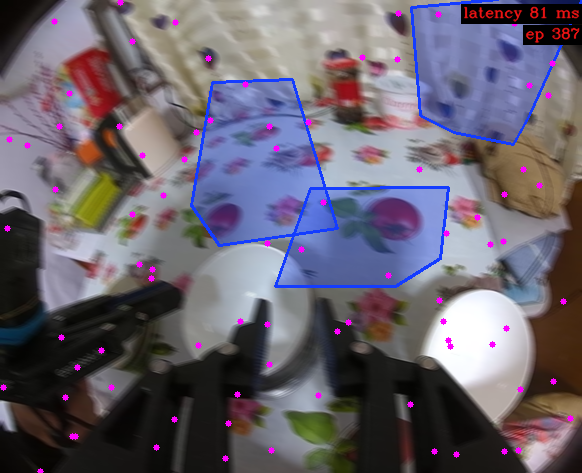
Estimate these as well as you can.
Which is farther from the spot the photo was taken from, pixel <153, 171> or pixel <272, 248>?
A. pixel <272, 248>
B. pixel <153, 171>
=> B. pixel <153, 171>
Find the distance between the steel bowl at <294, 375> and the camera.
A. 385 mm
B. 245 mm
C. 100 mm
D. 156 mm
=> D. 156 mm
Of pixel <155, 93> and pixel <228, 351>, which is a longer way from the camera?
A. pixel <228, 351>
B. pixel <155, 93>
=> B. pixel <155, 93>
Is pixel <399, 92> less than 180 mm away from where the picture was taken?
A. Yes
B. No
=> B. No
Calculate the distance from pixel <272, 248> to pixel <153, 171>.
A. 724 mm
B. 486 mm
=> B. 486 mm
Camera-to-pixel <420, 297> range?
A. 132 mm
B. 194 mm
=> B. 194 mm
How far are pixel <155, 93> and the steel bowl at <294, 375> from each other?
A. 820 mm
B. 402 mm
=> A. 820 mm
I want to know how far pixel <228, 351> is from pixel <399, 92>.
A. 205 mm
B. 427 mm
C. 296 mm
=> B. 427 mm
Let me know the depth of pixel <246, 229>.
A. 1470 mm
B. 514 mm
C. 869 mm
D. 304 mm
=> D. 304 mm
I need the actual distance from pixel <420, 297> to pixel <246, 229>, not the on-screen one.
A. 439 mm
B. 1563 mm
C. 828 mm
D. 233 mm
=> D. 233 mm
